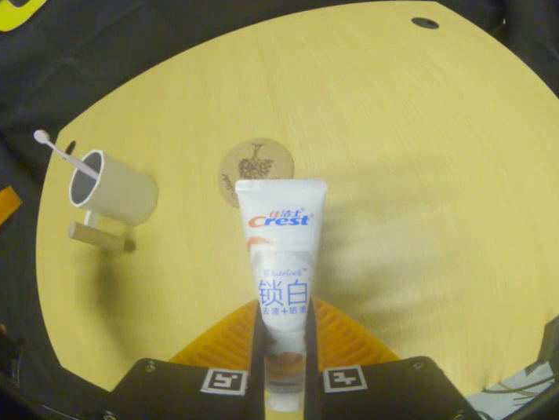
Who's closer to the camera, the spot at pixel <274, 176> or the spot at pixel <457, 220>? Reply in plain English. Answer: Going with the spot at pixel <457, 220>.
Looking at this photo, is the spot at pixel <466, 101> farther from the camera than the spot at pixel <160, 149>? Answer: No.
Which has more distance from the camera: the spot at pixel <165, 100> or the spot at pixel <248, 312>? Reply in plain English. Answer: Farther: the spot at pixel <165, 100>
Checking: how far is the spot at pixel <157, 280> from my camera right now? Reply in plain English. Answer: That's 28.9 centimetres.
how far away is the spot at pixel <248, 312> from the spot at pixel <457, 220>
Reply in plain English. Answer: About 21.9 centimetres.
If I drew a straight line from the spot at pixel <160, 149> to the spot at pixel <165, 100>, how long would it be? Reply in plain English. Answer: ~13.4 centimetres
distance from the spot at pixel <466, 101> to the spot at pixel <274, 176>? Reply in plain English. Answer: About 28.0 centimetres.
